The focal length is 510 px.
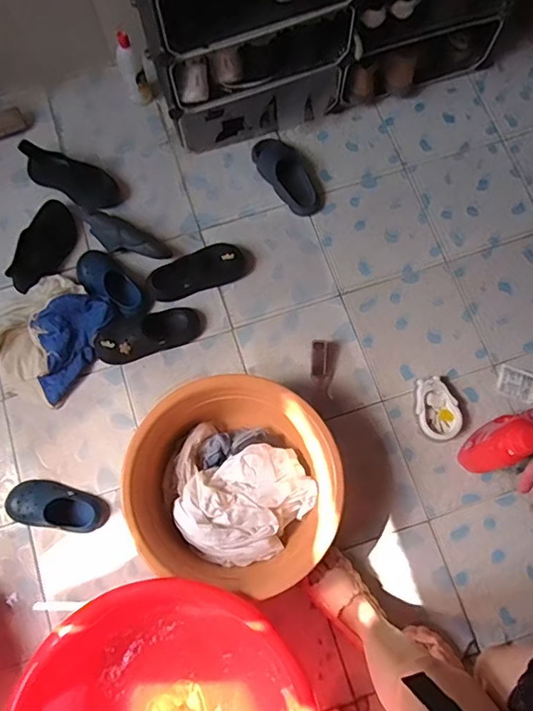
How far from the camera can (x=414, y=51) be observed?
1.437 m

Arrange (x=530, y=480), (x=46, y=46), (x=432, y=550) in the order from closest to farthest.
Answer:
(x=530, y=480) < (x=432, y=550) < (x=46, y=46)

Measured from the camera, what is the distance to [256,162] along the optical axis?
4.814ft

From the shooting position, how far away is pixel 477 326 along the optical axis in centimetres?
136.0

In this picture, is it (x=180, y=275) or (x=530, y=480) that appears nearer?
(x=530, y=480)

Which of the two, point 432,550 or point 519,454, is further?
point 432,550

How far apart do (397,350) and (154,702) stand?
1000mm

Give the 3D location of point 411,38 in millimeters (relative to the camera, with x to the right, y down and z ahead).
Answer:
(383, -837, 1382)

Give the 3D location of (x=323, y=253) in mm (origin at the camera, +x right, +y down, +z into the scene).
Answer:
(156, -280, 1413)

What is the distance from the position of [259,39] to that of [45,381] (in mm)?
947

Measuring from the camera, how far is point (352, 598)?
3.546ft

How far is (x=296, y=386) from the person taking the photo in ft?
4.287

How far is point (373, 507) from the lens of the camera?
124.8 cm

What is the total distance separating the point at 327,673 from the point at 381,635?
285 mm

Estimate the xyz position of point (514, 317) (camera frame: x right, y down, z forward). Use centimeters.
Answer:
(66.0, -10.0, 137.2)

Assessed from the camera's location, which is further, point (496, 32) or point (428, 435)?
point (496, 32)

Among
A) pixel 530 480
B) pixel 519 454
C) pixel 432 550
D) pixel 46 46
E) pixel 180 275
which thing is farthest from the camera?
pixel 46 46

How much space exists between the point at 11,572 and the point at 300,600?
2.255 feet

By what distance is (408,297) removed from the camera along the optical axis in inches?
54.61

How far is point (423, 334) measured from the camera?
1.361 meters

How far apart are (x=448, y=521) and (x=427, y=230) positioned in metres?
0.774

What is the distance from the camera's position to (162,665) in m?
1.106

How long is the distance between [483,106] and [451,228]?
1.343ft
